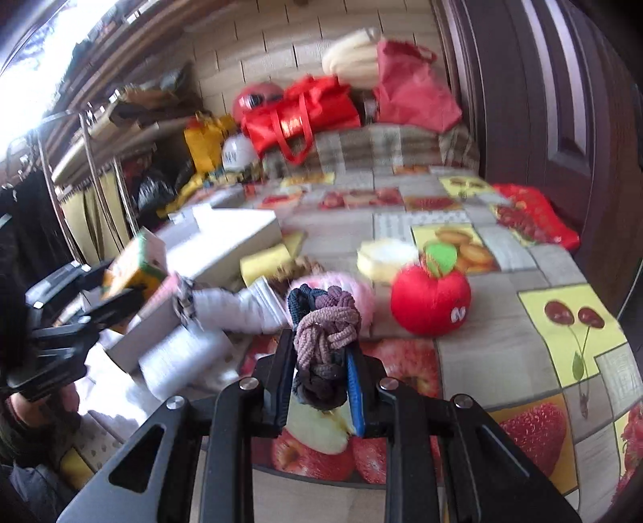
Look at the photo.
Operator: distance from camera to the fruit-print tabletop located at (x=502, y=330)?
Robot: 165 mm.
Operator: Find which of the yellow sponge located at (x=265, y=262) and the white box located at (x=225, y=237) lies farther from the camera.
Robot: The white box.
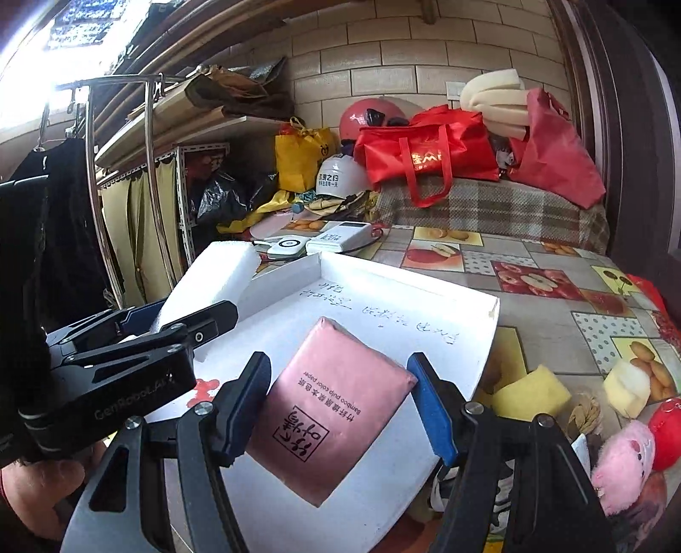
Operator: distance from camera to the spot at (x=519, y=261)?
Robot: 398 mm.
Operator: Find which of the white shallow box located at (x=426, y=294) and the foam block located at (x=209, y=281) lies farther from the camera.
Robot: The white shallow box.
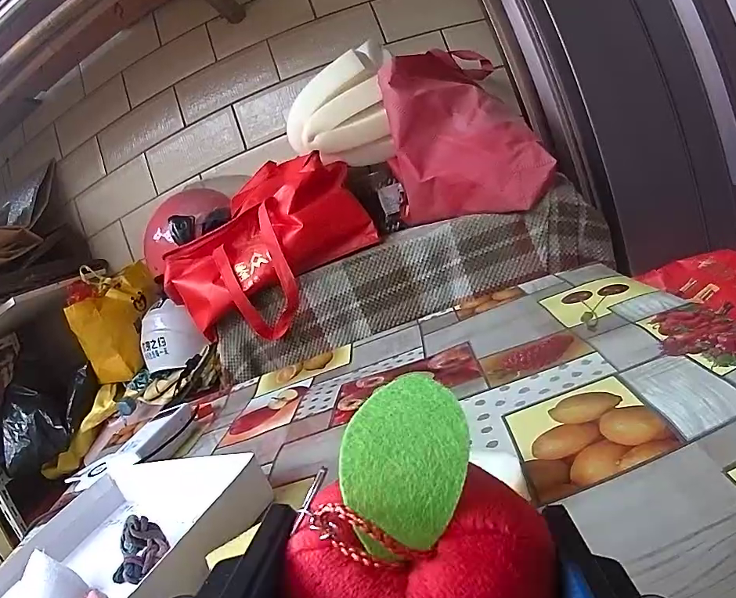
Operator: distance from camera to the plaid-covered bench located at (x=423, y=274)?
Robot: 809 mm.
Operator: Find which of the spot at (x=520, y=592) and the spot at (x=205, y=381) lies farther from the camera.
Robot: The spot at (x=205, y=381).
